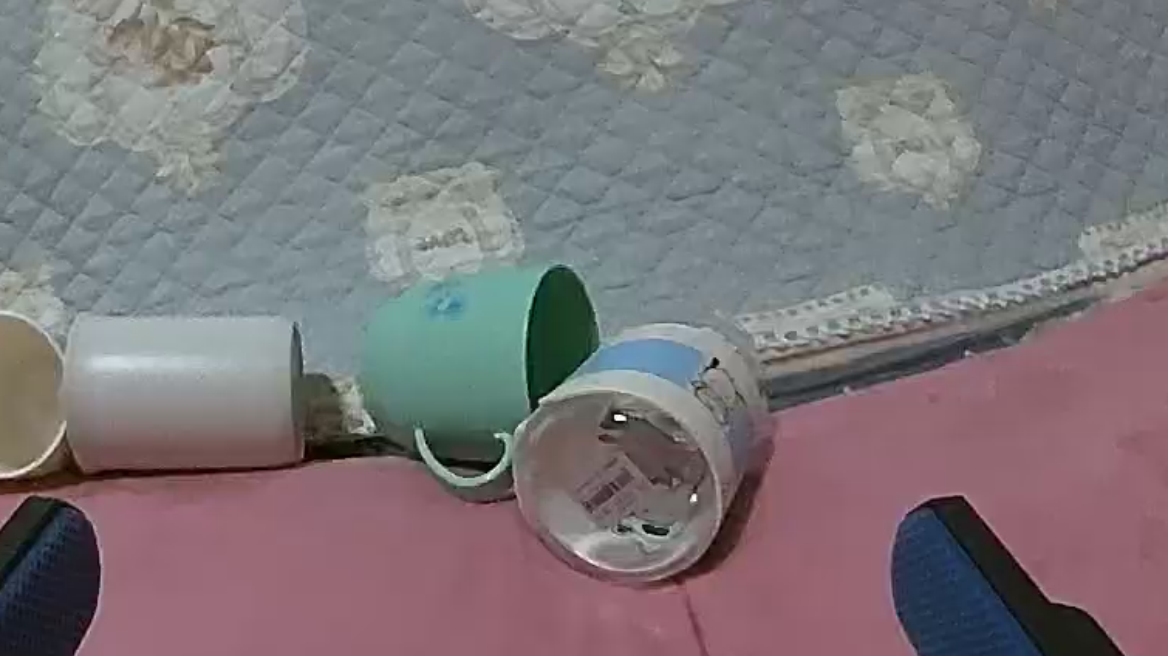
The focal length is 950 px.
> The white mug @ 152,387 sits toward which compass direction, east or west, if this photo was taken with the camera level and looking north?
west
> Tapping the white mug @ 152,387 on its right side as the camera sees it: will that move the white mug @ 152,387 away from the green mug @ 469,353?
yes
